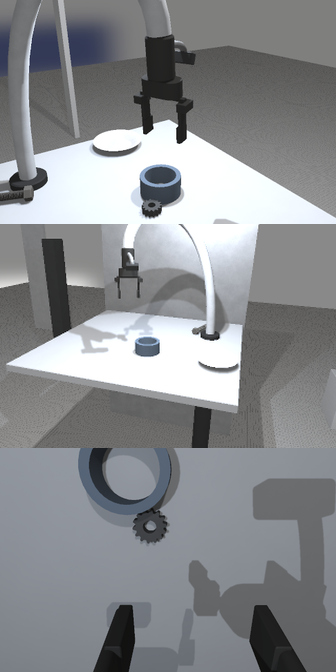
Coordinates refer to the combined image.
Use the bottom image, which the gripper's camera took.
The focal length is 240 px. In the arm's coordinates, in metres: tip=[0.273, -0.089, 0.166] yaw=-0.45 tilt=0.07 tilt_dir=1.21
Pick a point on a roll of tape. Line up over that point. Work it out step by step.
Roll of tape: at (94, 462)
Where the gripper would land: (184, 534)
Offset right in the image ≈ -0.103 m
Offset up in the image ≈ 0.091 m
Image right, in the arm's axes = (cos(yaw), sin(yaw)) = (cos(-0.45), sin(-0.45)) = (0.900, -0.435)
Image up, in the arm's axes = (-sin(yaw), cos(yaw)) = (0.435, 0.900)
Move = offset right × image right + offset up × image up = -0.103 × (0.900, -0.435) + 0.091 × (0.435, 0.900) = (-0.053, 0.127) m
Goal = tip + move = (0.273, -0.089) + (-0.053, 0.127) = (0.220, 0.038) m
Distance to move = √((-0.053)² + 0.127²) = 0.138 m
Lined up to begin with (within 0.02 m)? 0.138 ≥ 0.02, so no
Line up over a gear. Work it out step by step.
Gear: at (145, 531)
Where the gripper would land: (184, 534)
Offset right in the image ≈ -0.050 m
Offset up in the image ≈ 0.008 m
Image right, in the arm's axes = (cos(yaw), sin(yaw)) = (cos(-0.45), sin(-0.45)) = (0.900, -0.435)
Image up, in the arm's axes = (-sin(yaw), cos(yaw)) = (0.435, 0.900)
Move = offset right × image right + offset up × image up = -0.050 × (0.900, -0.435) + 0.008 × (0.435, 0.900) = (-0.042, 0.029) m
Goal = tip + move = (0.273, -0.089) + (-0.042, 0.029) = (0.231, -0.060) m
Distance to move = √((-0.042)² + 0.029²) = 0.051 m
Lined up to begin with (within 0.02 m)? 0.051 ≥ 0.02, so no
